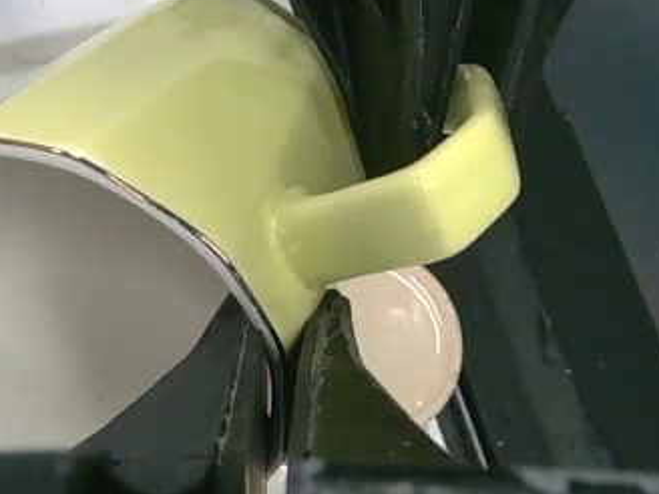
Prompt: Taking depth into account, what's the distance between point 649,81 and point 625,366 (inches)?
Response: 8.0 in

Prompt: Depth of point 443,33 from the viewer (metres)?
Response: 0.133 m

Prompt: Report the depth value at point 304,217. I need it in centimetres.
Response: 12.7 cm

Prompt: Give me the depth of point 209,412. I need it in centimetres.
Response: 8.8 cm

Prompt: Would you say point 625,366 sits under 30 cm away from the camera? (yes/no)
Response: no

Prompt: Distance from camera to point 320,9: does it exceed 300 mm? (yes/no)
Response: no

